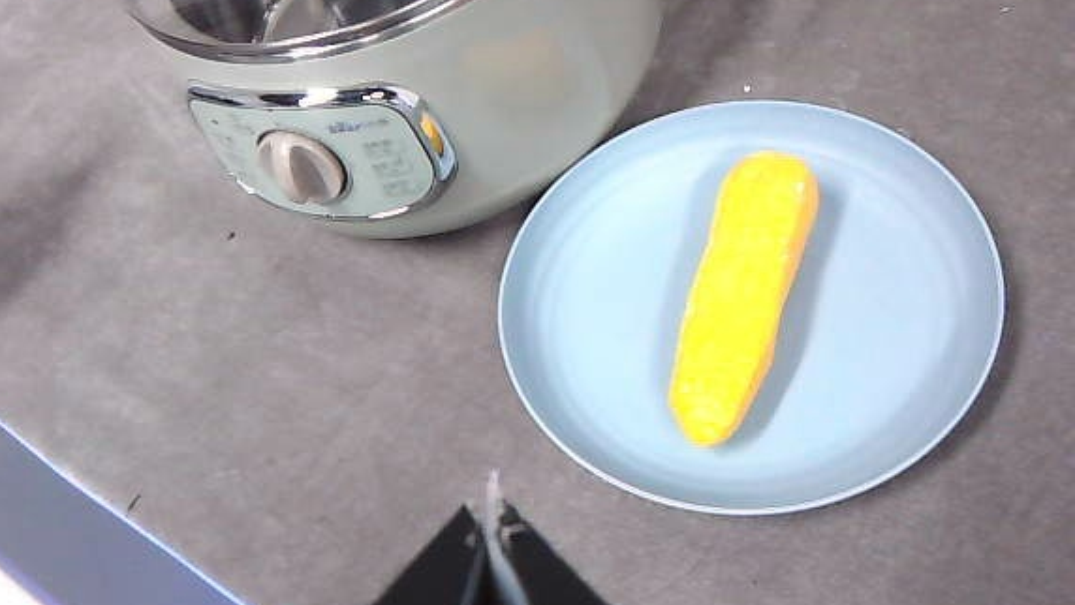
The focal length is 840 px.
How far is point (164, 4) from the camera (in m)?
0.39
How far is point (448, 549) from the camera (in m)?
0.11
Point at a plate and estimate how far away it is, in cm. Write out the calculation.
Location: (893, 316)
Edge pixels: (498, 308), (1004, 308)
Size in the image = 1004 - 498 = 506 px
True size ≈ 19.9 cm
Distance from the camera = focal length × true size / size in the image = 840 × 19.9 / 506 = 33.0 cm
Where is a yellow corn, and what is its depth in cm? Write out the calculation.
Location: (767, 201)
Edge pixels: (695, 284), (781, 310)
Size in the image = √((781 - 695)² + (310 - 284)²) = 90 px
True size ≈ 3.5 cm
Distance from the camera = focal length × true size / size in the image = 840 × 3.5 / 90 = 32.7 cm
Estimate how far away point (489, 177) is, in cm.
38.5
